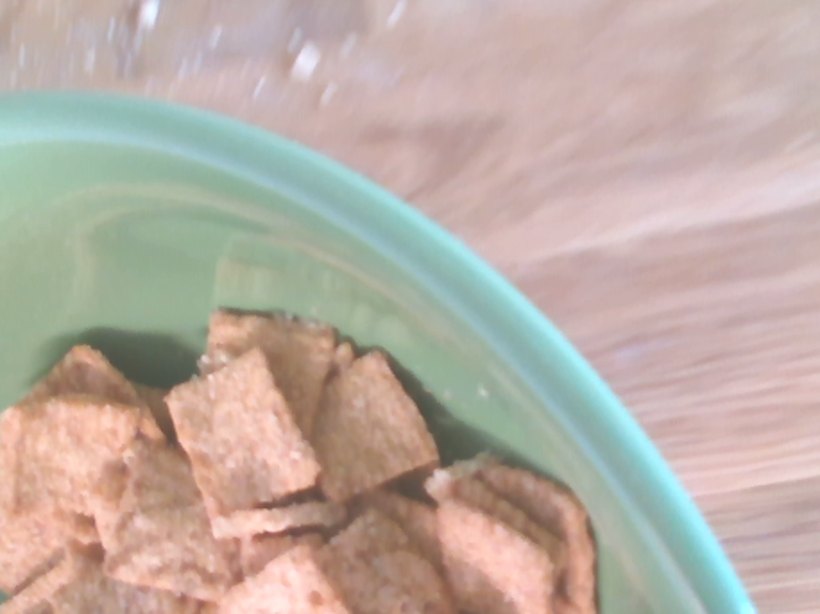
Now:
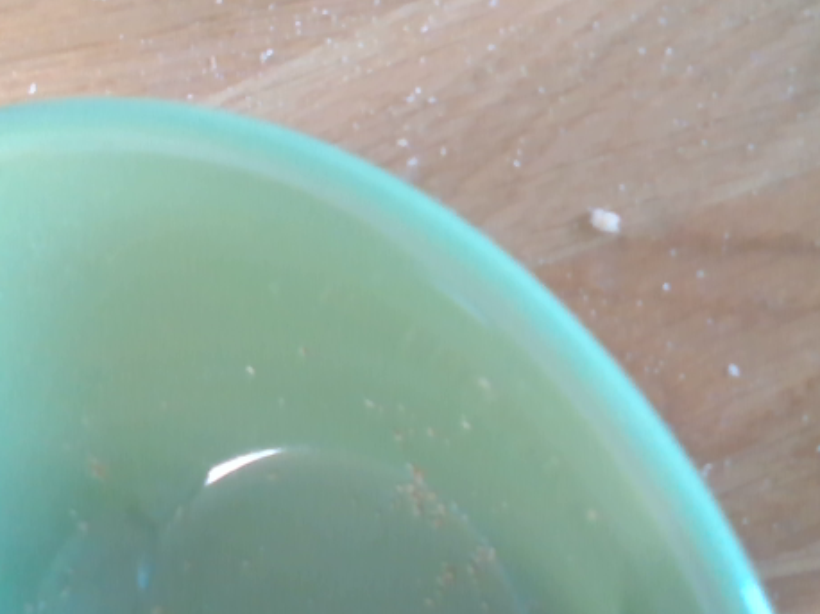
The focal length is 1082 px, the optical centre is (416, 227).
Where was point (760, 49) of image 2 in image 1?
out of view
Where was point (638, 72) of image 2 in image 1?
out of view
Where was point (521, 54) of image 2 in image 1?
out of view
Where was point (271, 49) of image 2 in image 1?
out of view
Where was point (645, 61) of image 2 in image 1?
out of view
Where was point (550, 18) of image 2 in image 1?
out of view
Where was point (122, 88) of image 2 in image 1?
out of view
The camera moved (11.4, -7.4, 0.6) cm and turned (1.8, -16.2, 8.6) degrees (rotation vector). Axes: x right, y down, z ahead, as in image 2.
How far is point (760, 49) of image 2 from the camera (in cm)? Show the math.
Same point in image 1: out of view, so can't triangulate
Estimated depth ≈ 16.4 cm
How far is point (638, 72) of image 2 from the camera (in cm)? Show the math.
Same point in image 1: out of view, so can't triangulate
Estimated depth ≈ 17.0 cm
